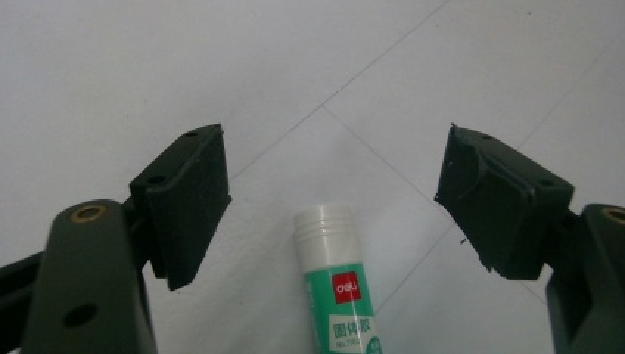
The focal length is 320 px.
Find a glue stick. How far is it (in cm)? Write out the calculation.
Pixel: (326, 238)
Opposite edges: (307, 288), (364, 276)
Size in pixels = sqrt((364 - 307)^2 + (288 - 276)^2) = 58 px
Real size: about 2.3 cm
Distance = focal length * real size / size in pixels = 320 * 2.3 / 58 = 12.7 cm
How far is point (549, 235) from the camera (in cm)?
7.5
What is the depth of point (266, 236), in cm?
14.9
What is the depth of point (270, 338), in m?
0.134
